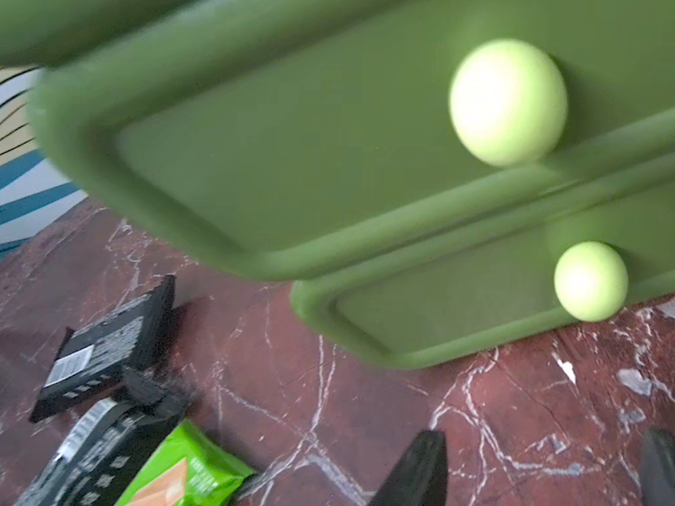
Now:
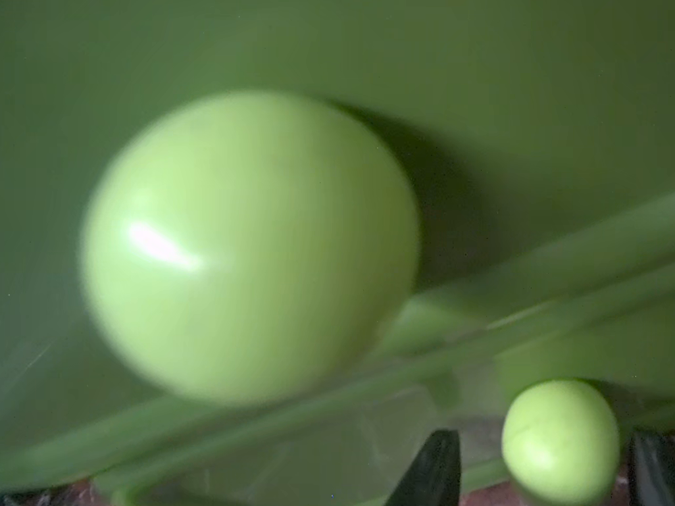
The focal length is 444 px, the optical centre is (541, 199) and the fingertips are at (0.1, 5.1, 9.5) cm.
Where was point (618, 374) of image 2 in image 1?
[628, 241]
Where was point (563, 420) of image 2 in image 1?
[595, 262]
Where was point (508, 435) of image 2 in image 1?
[559, 273]
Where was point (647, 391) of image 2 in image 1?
[644, 259]
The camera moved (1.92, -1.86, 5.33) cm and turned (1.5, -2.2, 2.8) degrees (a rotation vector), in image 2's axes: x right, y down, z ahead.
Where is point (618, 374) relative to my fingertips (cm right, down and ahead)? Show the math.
Same point in image 1: (628, 241)
Lens distortion: small
With the camera's turn undone = (628, 241) rotated by (-1.5, 2.2, -2.8) degrees = (648, 248)
Shift in y = 248 − 374 = -126 px
Pixels from centre = 248 − 199 = 49 px
Depth = (focal length × move down − pixels from centre × move ahead) ÷ shift = (444 × (-1.86) − 49 × 5.33) ÷ (-126) = (-825.84 − 261.17) ÷ (-126) = -1087.01 ÷ (-126) = 8.6 cm
Right of the camera ≈ 1.5 cm
Down from the camera ≈ 3.2 cm
Offset = (right, down, depth) − fingertips = (1.5, 3.2, 8.6) − (0.1, 5.1, 9.5) = (1.4, -1.9, -0.9) cm
Would closing now pinch that exact spot? no
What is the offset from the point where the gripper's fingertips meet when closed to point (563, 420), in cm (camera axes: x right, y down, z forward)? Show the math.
Same point in image 1: (595, 262)
Lens distortion: small
With the camera's turn undone = (595, 262) rotated by (-1.5, 2.2, -2.8) degrees = (616, 271)
Shift in y = 271 − 420 = -149 px
Pixels from centre = 271 − 199 = 72 px
Depth = (focal length × move down − pixels from centre × move ahead) ÷ shift = (444 × (-1.86) − 72 × 5.33) ÷ (-149) = (-825.84 − 383.76) ÷ (-149) = -1209.6 ÷ (-149) = 8.1 cm
Right of the camera ≈ 0.4 cm
Down from the camera ≈ 3.8 cm
Offset = (right, down, depth) − fingertips = (0.4, 3.8, 8.1) − (0.1, 5.1, 9.5) = (0.3, -1.3, -1.4) cm
Would closing now pinch that exact spot? maybe
